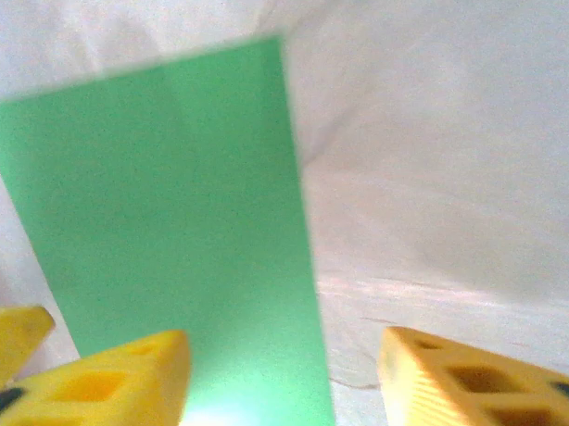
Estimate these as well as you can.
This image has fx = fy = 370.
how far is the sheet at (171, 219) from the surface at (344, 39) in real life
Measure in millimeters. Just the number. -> 98
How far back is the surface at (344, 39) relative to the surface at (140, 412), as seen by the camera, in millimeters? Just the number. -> 31
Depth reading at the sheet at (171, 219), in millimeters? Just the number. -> 152
